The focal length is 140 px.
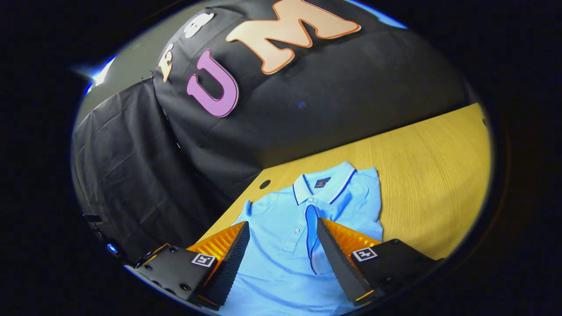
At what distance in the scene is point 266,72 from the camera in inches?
13.65

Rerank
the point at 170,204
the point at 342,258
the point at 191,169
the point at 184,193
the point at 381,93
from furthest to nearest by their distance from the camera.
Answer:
the point at 191,169 > the point at 184,193 > the point at 170,204 > the point at 381,93 > the point at 342,258

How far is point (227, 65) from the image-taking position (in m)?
0.358

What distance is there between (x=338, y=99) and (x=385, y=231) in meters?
0.373

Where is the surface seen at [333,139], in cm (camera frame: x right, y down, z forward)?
(17.3, -8.4, 43.6)

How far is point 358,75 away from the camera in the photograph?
0.260m

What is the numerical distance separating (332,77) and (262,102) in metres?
0.243

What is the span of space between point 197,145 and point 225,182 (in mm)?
303

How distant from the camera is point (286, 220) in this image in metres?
0.299

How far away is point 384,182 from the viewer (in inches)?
8.81

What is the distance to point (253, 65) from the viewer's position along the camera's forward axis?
34.0 centimetres

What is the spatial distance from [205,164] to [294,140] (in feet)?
1.882

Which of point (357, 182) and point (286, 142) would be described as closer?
point (357, 182)

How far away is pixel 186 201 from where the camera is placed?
26.00 inches

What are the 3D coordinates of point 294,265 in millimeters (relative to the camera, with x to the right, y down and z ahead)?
(23, 207, 181)

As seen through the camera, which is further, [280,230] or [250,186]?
[250,186]

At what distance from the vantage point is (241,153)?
2.068 ft
